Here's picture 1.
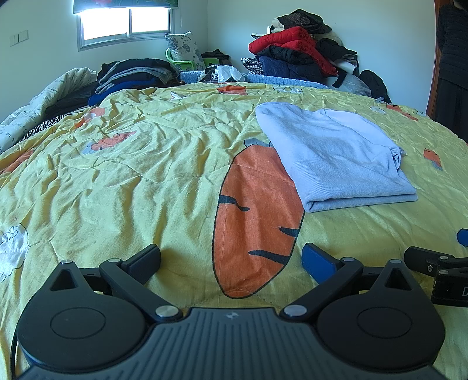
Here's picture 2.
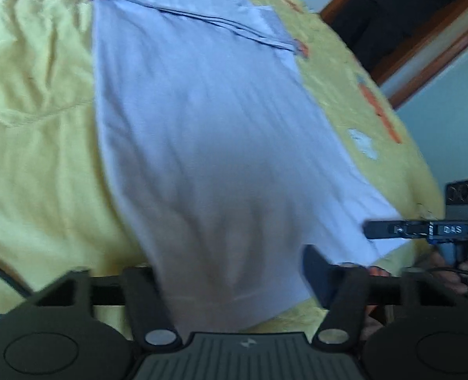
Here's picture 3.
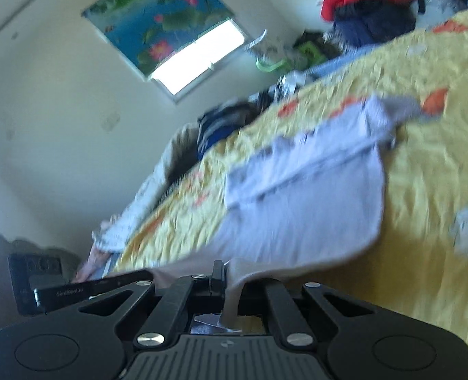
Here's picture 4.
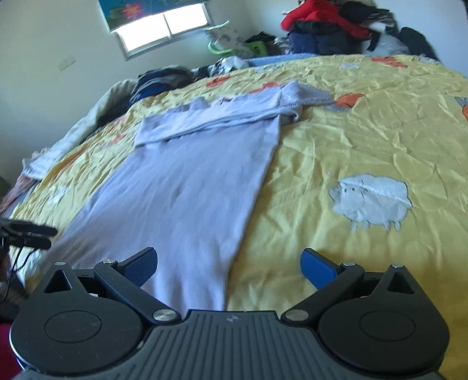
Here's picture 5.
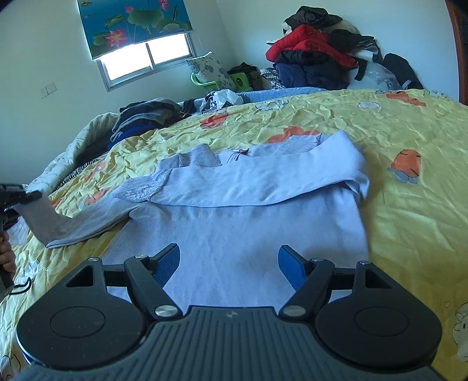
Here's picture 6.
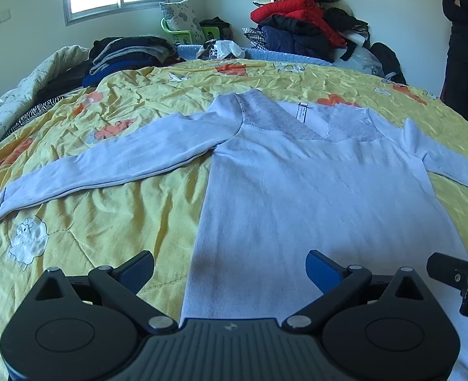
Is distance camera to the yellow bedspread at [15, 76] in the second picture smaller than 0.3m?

Yes

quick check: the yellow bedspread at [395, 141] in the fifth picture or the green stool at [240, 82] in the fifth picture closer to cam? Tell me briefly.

The yellow bedspread sits closer.

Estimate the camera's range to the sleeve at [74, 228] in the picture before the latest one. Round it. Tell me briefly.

It's about 0.33m away.

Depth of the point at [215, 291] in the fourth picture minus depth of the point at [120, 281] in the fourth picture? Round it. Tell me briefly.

Around 0.08m deeper.

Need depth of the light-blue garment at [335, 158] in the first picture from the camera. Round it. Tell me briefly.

About 0.22m.

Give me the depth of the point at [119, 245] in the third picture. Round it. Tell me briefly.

Roughly 1.11m.

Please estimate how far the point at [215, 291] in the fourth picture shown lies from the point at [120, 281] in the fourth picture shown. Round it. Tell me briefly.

I get 0.09m.

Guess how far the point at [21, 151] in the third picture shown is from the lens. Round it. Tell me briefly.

I'd estimate 1.83m.

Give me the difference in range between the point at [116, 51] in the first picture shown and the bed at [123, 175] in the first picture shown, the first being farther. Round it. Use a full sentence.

The point at [116, 51] in the first picture shown is farther by 1.32m.

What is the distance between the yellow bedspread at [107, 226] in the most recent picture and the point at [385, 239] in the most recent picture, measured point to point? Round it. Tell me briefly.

Best guess: 0.27m.

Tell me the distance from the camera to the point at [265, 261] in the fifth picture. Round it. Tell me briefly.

0.18m, roughly.

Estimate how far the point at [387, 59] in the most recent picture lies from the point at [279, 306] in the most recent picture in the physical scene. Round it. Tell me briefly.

Estimated: 2.10m.

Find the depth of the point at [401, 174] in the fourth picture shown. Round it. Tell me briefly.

Approximately 0.17m.

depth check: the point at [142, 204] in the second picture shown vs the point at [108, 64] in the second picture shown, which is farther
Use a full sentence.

The point at [108, 64] in the second picture shown lies farther out.

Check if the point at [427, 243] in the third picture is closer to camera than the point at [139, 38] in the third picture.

Yes

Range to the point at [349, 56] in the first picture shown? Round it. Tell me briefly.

That's 1.39m.

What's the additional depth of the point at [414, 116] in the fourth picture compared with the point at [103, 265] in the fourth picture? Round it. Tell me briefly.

Approximately 0.16m.

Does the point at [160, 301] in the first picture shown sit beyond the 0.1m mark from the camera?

No

